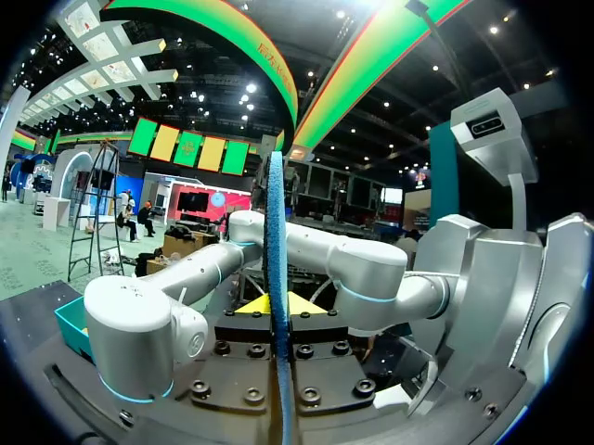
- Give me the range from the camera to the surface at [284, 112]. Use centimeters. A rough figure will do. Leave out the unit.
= 483
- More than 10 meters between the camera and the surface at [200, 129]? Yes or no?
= No
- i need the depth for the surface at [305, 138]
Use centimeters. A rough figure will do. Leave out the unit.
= 587
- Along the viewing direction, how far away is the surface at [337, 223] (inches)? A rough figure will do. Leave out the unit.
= 99
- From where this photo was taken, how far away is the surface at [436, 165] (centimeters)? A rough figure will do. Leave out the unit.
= 181
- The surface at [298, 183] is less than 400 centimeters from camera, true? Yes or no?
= Yes
